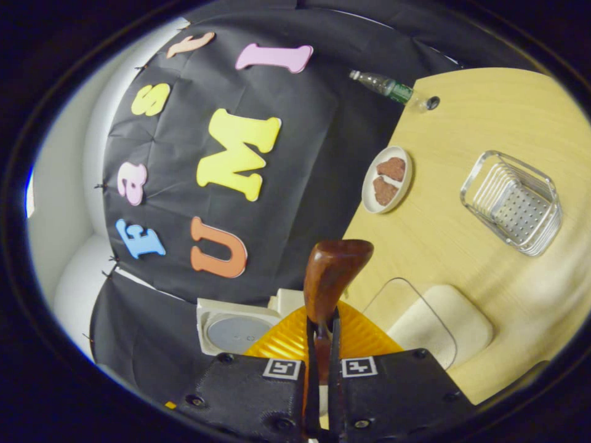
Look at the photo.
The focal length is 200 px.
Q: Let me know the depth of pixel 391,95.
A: About 35.5 centimeters.
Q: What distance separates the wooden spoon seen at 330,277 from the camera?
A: About 9.2 centimeters.
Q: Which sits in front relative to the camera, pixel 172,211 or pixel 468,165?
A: Pixel 468,165.
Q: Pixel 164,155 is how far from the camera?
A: About 72.6 centimeters.
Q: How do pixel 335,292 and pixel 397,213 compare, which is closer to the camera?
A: Pixel 335,292.
